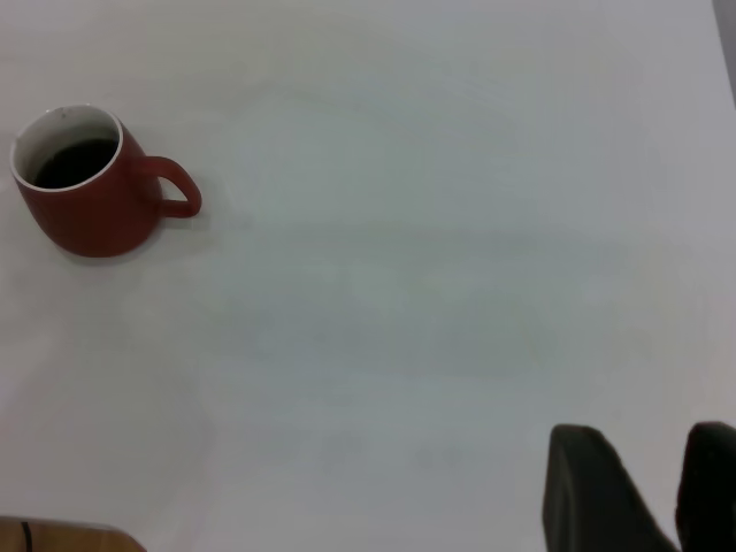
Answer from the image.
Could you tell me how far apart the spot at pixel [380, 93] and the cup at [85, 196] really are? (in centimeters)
29.3 cm.

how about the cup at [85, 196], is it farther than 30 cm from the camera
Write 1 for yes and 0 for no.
1

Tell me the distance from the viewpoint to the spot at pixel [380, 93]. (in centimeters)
66.5 cm.

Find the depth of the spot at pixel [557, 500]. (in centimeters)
10.5 cm.

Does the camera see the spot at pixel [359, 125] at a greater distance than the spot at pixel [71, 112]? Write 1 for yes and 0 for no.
1

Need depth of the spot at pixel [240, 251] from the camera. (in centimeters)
57.6 cm.

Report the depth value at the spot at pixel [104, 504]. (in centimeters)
47.4 cm.

